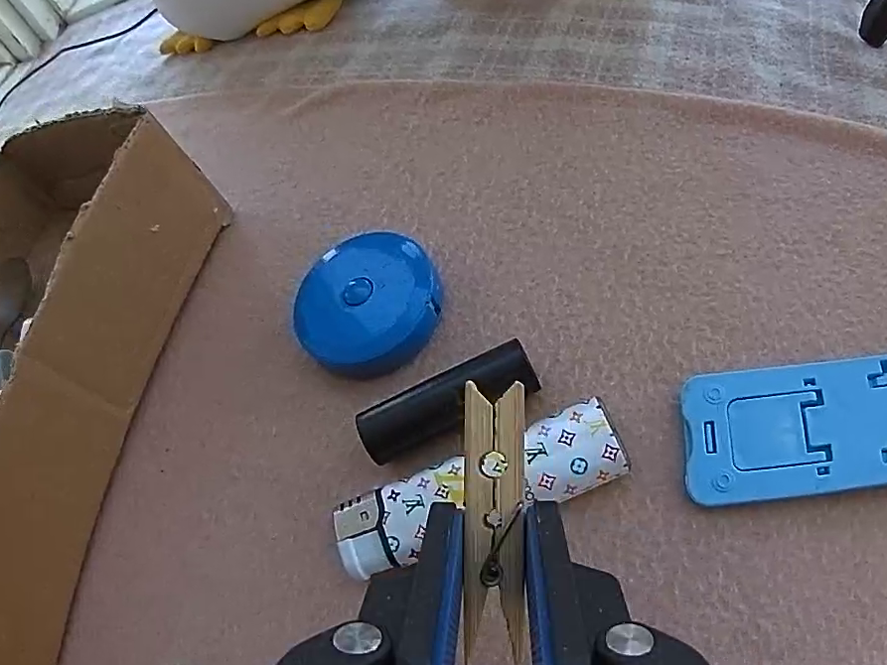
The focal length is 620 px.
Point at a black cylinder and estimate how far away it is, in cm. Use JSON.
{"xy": [420, 414], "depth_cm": 16.8}
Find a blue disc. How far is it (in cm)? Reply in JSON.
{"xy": [370, 302], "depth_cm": 18.9}
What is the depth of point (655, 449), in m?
0.162
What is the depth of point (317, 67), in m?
0.284
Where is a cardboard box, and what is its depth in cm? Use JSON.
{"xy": [105, 207], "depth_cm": 17.7}
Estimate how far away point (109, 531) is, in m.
0.193
